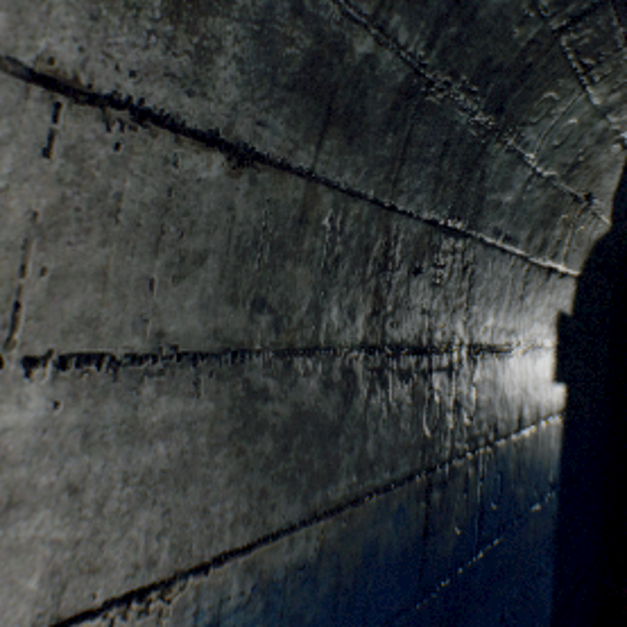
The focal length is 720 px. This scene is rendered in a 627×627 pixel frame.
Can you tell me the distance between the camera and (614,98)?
2.57m

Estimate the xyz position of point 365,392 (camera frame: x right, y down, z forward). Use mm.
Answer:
(123, 166, 1707)

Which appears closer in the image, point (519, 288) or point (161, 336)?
point (161, 336)

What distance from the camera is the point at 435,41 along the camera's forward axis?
5.11 ft

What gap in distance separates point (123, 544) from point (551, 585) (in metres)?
3.00

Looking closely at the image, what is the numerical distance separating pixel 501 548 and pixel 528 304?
0.90 metres

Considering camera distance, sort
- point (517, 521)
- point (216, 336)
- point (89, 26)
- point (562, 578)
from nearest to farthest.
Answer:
point (89, 26)
point (216, 336)
point (517, 521)
point (562, 578)

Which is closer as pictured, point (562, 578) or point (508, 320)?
point (508, 320)

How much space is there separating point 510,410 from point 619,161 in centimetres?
135

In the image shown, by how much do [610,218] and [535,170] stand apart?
157 cm

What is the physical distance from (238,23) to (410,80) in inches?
23.4

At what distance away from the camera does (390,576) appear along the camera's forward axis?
1.93 meters

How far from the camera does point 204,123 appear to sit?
1.08 meters

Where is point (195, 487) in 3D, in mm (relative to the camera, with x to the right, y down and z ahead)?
(-181, 261, 1217)

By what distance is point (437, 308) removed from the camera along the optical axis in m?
2.05

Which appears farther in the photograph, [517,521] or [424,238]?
[517,521]

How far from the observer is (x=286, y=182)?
131cm

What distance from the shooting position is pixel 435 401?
210 cm

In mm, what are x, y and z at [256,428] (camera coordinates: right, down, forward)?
(-96, 191, 1345)

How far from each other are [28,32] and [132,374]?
0.48 m

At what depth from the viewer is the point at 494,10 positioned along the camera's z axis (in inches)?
64.3

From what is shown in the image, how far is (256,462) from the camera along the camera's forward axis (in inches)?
53.4

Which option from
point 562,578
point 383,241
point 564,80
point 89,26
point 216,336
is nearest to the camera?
point 89,26
